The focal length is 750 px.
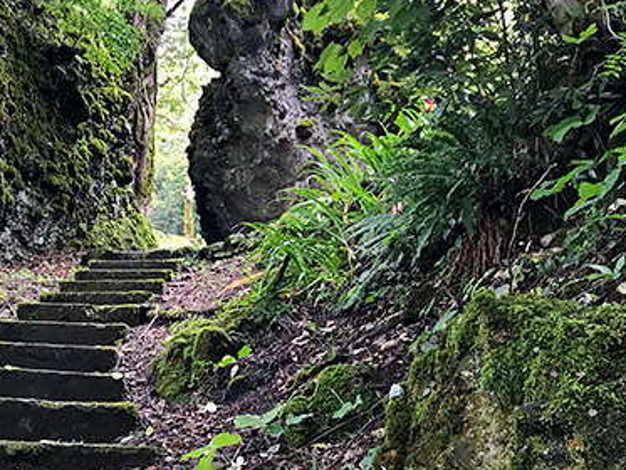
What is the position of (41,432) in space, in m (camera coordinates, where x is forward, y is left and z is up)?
(3.90, 1.42, -1.03)

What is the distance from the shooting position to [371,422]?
9.70 feet

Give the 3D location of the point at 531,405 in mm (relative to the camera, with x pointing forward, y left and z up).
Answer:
(1925, -485, -380)

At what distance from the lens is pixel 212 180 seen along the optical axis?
29.7 ft

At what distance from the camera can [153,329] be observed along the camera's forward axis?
18.4 ft

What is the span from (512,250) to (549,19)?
89cm

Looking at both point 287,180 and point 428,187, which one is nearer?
point 428,187

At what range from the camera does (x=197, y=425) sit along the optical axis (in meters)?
3.85

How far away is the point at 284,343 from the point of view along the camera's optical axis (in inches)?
159

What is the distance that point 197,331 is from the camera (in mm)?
4461

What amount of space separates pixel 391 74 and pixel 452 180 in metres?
0.51

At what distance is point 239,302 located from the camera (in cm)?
482

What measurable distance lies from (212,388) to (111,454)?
0.68 meters

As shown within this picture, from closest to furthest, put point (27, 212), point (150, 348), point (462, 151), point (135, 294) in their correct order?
point (462, 151) < point (150, 348) < point (135, 294) < point (27, 212)

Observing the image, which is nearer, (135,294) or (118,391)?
(118,391)

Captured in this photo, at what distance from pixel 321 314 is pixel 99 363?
5.47 ft

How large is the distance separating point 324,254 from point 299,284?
255mm

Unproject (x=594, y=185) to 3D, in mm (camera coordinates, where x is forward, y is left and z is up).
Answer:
(2756, -930, 182)

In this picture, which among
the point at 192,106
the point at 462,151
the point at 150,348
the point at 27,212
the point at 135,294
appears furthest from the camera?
the point at 192,106

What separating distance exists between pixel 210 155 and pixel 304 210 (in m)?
4.28

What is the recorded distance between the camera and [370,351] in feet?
11.1

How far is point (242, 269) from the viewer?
22.0 ft
